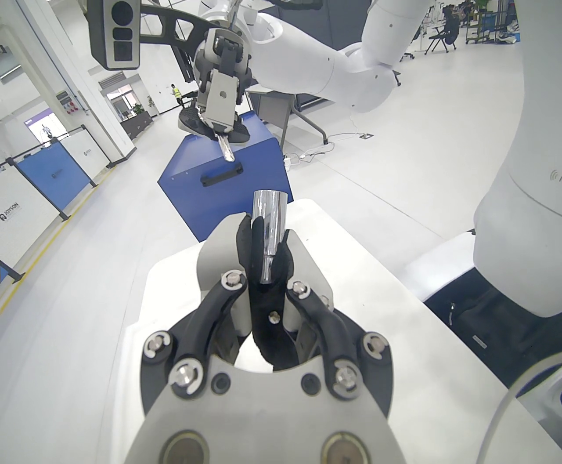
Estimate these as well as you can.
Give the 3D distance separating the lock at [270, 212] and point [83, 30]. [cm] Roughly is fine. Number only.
745
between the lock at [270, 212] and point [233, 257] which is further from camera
lock at [270, 212]
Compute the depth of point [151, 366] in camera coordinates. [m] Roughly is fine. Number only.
0.06
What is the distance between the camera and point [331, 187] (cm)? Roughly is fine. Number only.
186
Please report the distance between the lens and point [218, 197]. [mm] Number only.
721
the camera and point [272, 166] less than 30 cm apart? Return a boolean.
false
